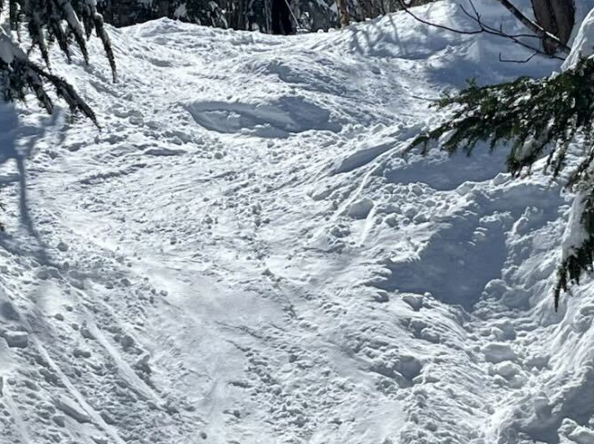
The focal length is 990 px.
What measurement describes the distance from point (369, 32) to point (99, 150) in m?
4.87

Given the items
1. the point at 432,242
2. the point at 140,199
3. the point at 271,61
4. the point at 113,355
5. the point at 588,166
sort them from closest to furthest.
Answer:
the point at 588,166
the point at 113,355
the point at 432,242
the point at 140,199
the point at 271,61

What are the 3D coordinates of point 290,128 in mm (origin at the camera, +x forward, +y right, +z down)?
(10256, -65, -967)

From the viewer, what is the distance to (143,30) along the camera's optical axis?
1468 centimetres

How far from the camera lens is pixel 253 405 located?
5599mm

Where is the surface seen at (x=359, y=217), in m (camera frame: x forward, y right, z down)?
(7.73, 0.48, -0.04)

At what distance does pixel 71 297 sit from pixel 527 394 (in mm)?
2980

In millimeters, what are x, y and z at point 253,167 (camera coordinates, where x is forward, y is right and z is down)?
(9336, -407, -514)

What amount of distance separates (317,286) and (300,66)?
5481 millimetres

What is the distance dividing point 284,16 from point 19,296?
12.3 m

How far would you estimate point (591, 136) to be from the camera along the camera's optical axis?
474 cm

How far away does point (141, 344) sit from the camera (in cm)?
619

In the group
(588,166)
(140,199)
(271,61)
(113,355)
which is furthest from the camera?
(271,61)

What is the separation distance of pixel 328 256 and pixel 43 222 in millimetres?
2286

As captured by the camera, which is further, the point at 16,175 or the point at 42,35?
the point at 16,175

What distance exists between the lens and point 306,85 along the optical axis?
37.0 feet

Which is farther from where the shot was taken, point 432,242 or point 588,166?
point 432,242

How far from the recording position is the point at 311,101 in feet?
35.5

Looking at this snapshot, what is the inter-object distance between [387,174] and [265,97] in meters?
3.13

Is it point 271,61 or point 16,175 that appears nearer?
point 16,175

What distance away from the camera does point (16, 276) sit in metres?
6.57

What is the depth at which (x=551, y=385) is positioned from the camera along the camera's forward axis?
5356mm

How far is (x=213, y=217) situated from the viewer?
26.9ft
